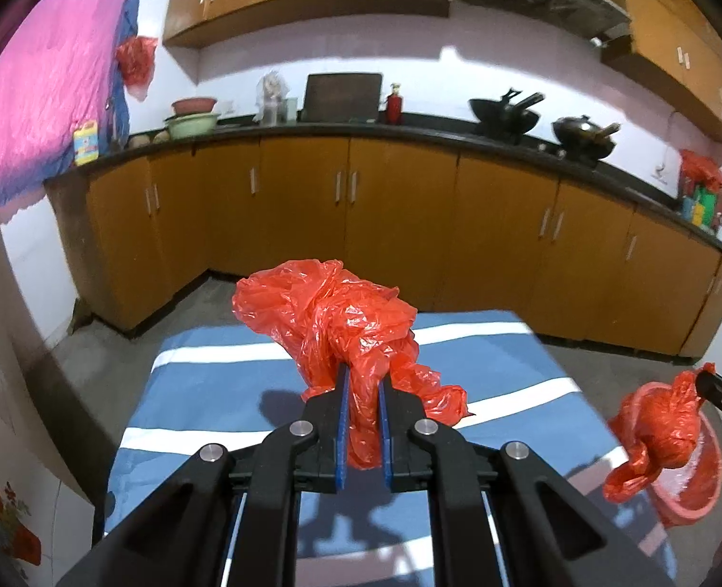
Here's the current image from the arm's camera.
### Estimate how far from the lens the spot at (488, 88) is. Reply in plain English.
That's 1.121 meters.

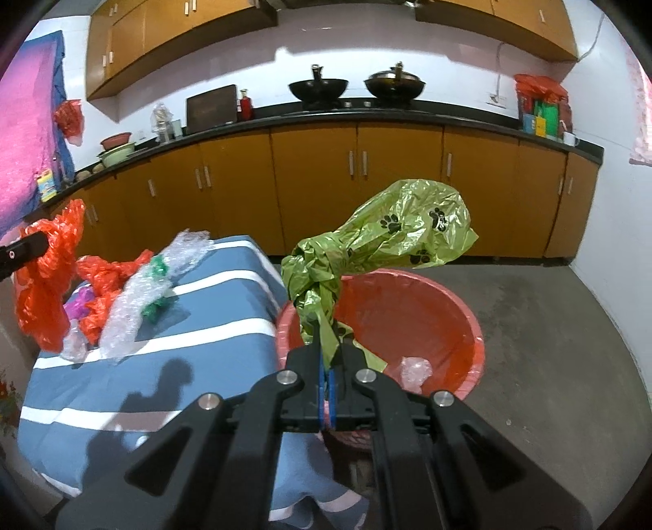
### Estimate how far from the lens the spot at (518, 150) is. Reply in plain English.
That's 0.832 meters.

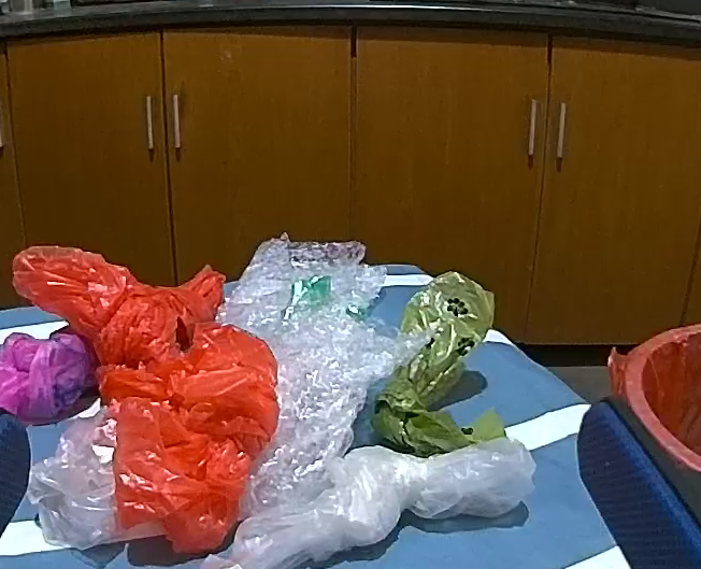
### Estimate how far from the lens the spot at (292, 420) is. Reply in plain English.
That's 0.379 meters.

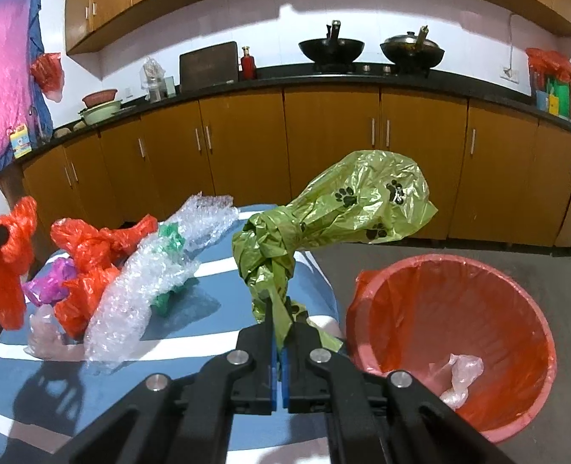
### Estimate how far from the lens the spot at (451, 216) is. Reply in plain English.
That's 1.028 meters.

